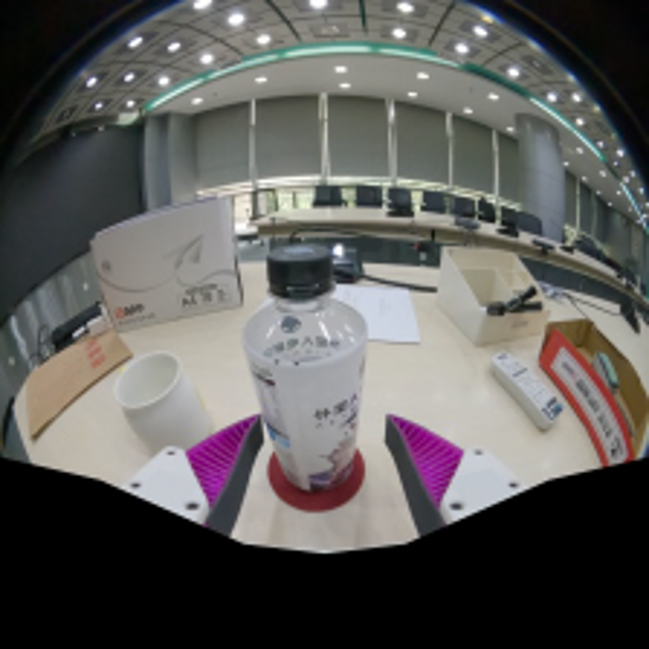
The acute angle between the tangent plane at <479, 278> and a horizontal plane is 89 deg.
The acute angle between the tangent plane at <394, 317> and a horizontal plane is 1 deg.
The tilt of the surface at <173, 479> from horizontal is 25 deg.
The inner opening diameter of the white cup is 7.8 cm.
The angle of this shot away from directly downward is 59 deg.
